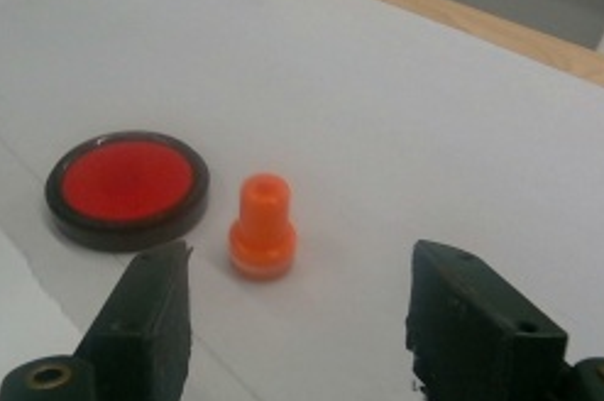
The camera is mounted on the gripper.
(1) Is the stamp small enough across to fit a 3.9 cm opening? Yes or no?
Solution: yes
(2) Check the length of the stamp. Give it in centimetres.
Solution: roughly 4.0 cm
(3) The stamp — depth in centimetres?
Solution: roughly 19.2 cm
